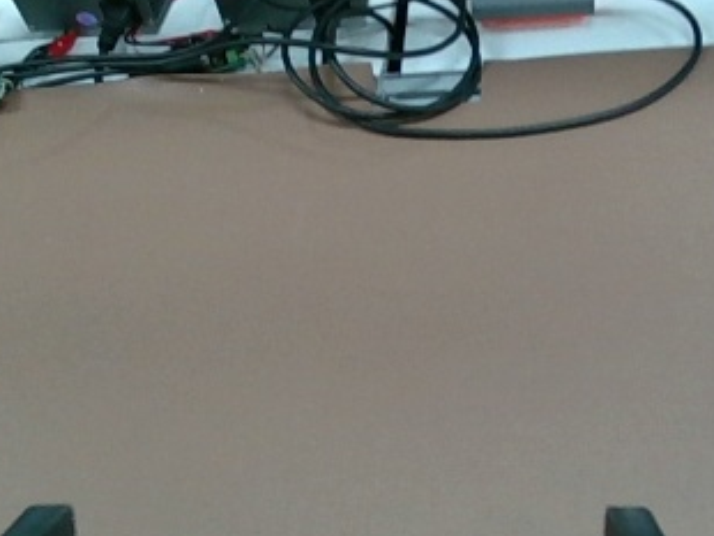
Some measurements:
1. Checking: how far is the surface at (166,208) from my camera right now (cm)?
62.3 cm
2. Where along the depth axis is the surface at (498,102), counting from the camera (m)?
0.626 m
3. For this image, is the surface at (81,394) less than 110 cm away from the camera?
yes
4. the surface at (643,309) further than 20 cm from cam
yes
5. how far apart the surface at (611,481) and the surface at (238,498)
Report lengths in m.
0.195 m
